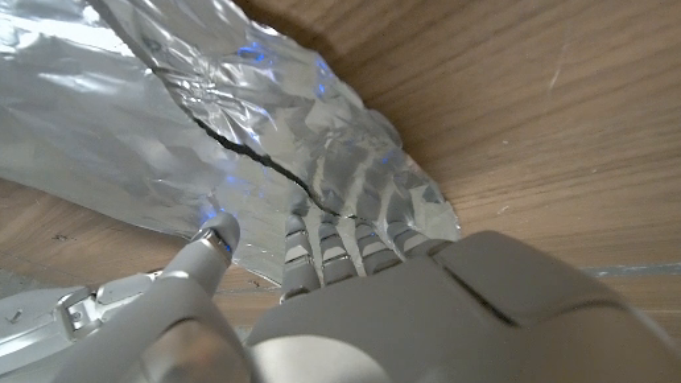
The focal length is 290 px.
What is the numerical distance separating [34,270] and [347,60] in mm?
729

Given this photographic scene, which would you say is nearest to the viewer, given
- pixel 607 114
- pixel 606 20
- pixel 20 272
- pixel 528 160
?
pixel 606 20

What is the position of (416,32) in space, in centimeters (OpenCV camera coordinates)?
(2.4, -4.9, 10.4)

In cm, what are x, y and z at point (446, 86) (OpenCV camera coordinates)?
(3.9, -3.6, 12.0)

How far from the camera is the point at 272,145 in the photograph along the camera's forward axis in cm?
13.0

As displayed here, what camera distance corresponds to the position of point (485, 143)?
0.463 feet

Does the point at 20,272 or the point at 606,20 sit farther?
the point at 20,272

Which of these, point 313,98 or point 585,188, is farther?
point 585,188

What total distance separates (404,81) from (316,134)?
0.128 ft

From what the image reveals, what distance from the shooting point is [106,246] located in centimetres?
32.6

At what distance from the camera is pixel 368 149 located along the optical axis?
0.448 feet

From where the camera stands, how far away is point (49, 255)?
399 millimetres

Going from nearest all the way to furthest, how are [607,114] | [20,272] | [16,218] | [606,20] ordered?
[606,20] < [607,114] < [16,218] < [20,272]

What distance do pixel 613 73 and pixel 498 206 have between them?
8.0 centimetres

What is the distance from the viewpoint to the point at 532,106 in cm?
12.4

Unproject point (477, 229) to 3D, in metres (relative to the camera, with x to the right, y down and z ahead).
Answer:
(0.085, 0.023, 0.200)

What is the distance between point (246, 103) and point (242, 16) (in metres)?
0.028

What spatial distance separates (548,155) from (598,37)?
2.03 inches

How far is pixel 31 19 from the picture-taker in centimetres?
9.7

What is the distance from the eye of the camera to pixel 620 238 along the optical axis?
192 mm

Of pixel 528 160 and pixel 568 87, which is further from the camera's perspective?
pixel 528 160

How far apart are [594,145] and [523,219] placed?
0.060 m

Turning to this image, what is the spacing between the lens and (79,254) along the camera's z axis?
1.218 ft
